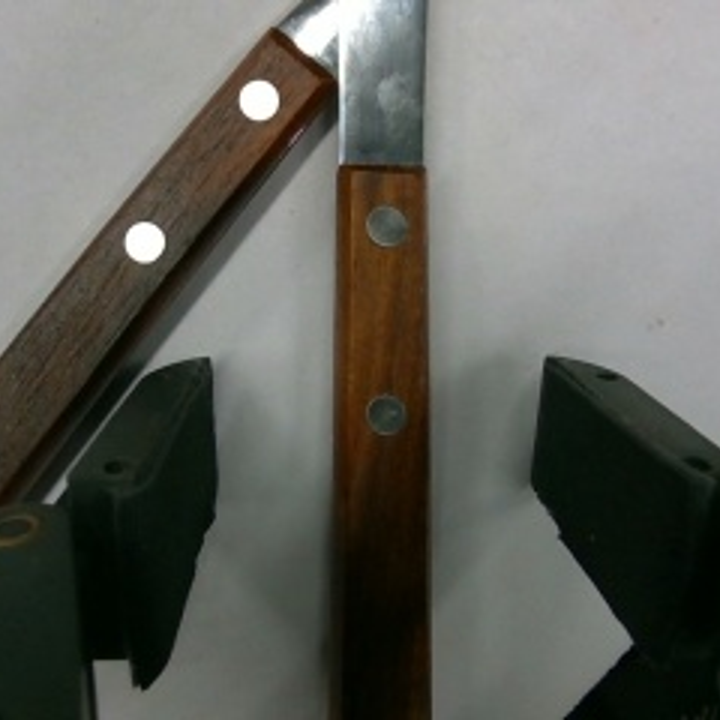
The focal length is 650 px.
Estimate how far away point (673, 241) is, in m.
0.107
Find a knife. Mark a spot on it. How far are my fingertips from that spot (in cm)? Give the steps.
Where the fingertips would meet: pixel (381, 403), depth ≈ 11.4 cm
Knife: pixel (382, 187), depth ≈ 9.7 cm
Ahead = object depth − fingertip depth = 9.7 − 11.4 = -1.7 cm
Right of the fingertips ≈ -0.1 cm
Down from the fingertips ≈ -3.3 cm
Straight-line distance = √(ahead² + right² + down²) = √((-1.7)² + (-0.1)² + (-3.3)²) = 3.7 cm
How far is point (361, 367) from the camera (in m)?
0.097
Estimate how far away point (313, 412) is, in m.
0.106
